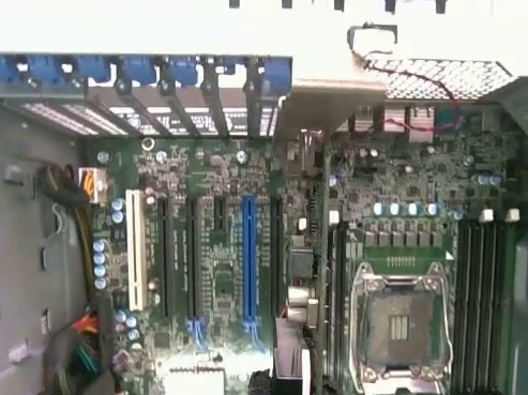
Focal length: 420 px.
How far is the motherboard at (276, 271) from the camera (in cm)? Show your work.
True size ≈ 31.5 cm
Endpoints: (96, 266), (511, 279)
Size in pixels = √((511 − 96)² + (279 − 266)²) = 415 px
Distance from the camera = focal length × true size ÷ size in pixels = 420 × 31.5 ÷ 415 = 31.9 cm
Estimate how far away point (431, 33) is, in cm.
16.0
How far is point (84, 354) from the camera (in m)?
0.28
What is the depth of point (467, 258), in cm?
32.2
